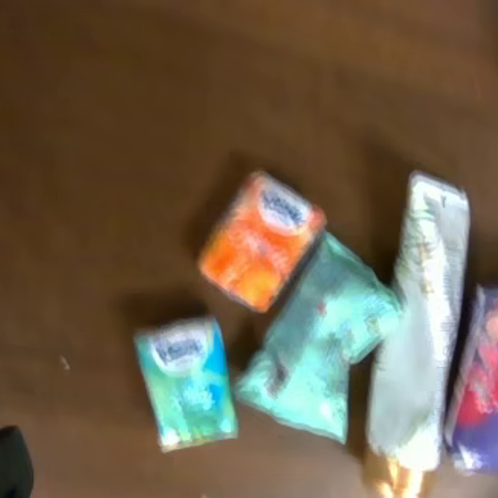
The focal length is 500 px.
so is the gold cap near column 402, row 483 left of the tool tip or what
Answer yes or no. no
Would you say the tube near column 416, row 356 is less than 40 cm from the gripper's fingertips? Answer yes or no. yes
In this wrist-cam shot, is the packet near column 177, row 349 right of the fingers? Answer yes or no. no
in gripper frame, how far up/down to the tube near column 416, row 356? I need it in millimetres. The up/down move of the end effector in its own frame that lines it up with the tube near column 416, row 356 is 120 mm down.
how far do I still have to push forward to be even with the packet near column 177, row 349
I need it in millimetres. Along the tool axis, the packet near column 177, row 349 sits beyond the tool tip by 189 mm.
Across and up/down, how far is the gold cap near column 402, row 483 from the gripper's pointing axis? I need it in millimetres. The sideways and vertical offset from the gripper's axis to the gold cap near column 402, row 483 is 83 mm to the right and 200 mm down.
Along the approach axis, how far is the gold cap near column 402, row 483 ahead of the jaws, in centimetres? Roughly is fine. The remaining forward travel before the fingers are even with the gold cap near column 402, row 483 is 17 cm.
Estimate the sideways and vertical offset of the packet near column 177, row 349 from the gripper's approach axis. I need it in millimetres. To line the gripper up with the packet near column 177, row 349 in its own frame, it should move 63 mm to the left and 106 mm down.
